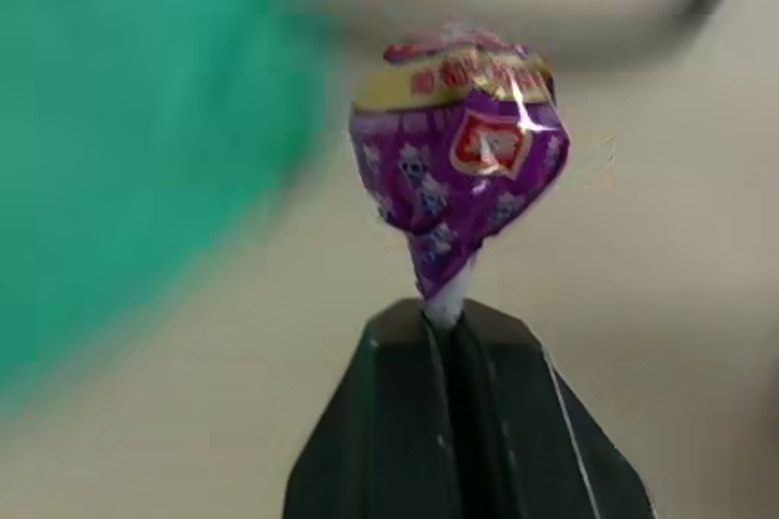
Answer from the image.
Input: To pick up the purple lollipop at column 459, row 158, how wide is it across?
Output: approximately 2.9 centimetres
